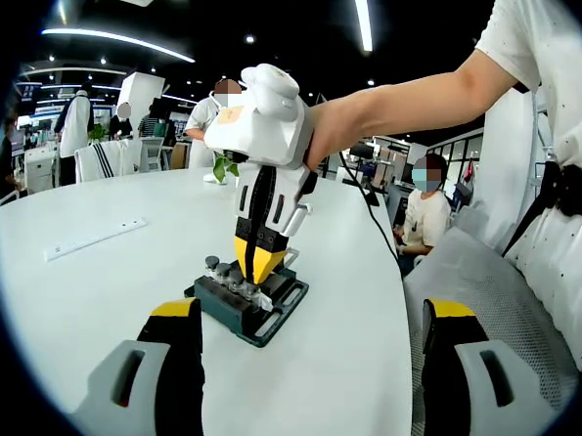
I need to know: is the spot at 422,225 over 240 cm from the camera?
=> No.
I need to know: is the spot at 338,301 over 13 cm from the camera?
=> Yes.
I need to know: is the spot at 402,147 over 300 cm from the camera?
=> Yes.
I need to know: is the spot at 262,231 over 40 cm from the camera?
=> No.
